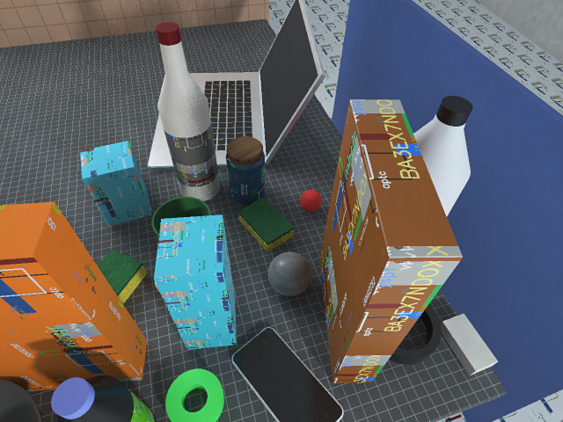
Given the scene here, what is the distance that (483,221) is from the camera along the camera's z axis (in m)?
0.885

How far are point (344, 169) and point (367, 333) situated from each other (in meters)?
0.173

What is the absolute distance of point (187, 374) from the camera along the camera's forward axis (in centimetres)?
47.8

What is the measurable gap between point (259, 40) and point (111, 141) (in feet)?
1.834

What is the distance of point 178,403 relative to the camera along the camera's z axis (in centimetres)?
45.6

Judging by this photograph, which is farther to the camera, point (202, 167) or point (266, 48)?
point (266, 48)

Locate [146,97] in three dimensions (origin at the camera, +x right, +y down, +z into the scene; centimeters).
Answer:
(-32.7, -27.6, 90.3)

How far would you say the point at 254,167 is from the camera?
0.619m

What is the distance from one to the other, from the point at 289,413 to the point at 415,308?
0.241 metres

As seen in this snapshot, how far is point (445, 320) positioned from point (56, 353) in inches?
19.37

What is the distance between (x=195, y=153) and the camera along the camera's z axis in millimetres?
604

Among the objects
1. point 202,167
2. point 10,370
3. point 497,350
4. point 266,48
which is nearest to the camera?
point 10,370

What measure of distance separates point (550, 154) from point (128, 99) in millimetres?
901

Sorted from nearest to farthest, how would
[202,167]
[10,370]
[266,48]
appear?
[10,370], [202,167], [266,48]

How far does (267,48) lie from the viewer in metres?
1.073

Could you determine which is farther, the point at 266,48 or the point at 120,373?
the point at 266,48

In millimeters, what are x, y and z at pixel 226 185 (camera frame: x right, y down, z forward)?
(-106, -50, 721)

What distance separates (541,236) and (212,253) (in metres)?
0.687

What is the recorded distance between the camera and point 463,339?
514 millimetres

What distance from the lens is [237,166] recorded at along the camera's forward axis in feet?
2.023

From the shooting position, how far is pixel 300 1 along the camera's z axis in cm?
80.1

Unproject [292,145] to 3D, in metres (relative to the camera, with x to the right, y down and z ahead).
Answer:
(0.024, -0.141, 0.801)
